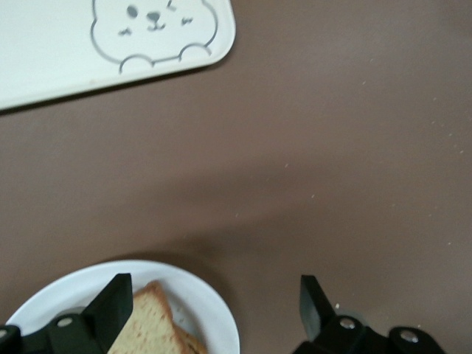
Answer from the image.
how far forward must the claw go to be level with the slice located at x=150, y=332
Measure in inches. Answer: 3.4 inches in the pointing direction.
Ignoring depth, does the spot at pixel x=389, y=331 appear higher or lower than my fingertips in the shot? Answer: The spot at pixel x=389, y=331 is lower in the shot.
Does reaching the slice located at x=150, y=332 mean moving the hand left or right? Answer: Left, that's it.
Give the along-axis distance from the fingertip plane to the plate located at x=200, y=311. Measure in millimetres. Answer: Something like 114 millimetres.
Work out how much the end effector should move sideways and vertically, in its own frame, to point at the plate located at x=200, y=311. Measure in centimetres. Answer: Go 2.5 centimetres left and 8.9 centimetres down.
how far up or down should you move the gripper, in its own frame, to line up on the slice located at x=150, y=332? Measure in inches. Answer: You'd move 3.6 inches down.
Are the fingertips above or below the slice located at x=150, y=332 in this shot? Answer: The fingertips appear above the slice located at x=150, y=332 in the shot.
